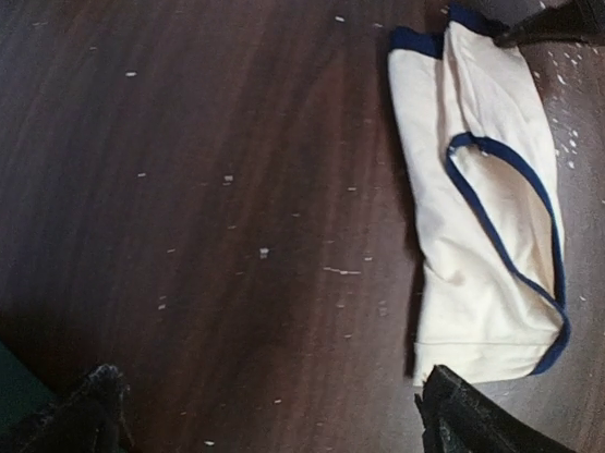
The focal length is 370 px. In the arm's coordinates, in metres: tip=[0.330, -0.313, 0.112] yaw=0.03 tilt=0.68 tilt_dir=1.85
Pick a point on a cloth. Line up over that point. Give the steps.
Cloth: pixel (478, 143)
Where the gripper would land: (305, 341)
Error right in the picture ≈ 0.099 m
Error up in the picture ≈ 0.104 m
Picture right, in the arm's axes = (cos(yaw), sin(yaw)) = (cos(0.03), sin(0.03)) = (1.000, 0.030)
Picture up, in the arm's axes = (-sin(yaw), cos(yaw)) = (-0.030, 1.000)
Move = error right × picture right + error up × picture up = 0.099 × (1.000, 0.030) + 0.104 × (-0.030, 1.000) = (0.096, 0.107) m
Target = tip + move = (0.330, -0.313) + (0.096, 0.107) = (0.426, -0.206) m
Distance to move = √(0.096² + 0.107²) = 0.144 m
Lined up to begin with (within 0.02 m)? 0.144 ≥ 0.02, so no
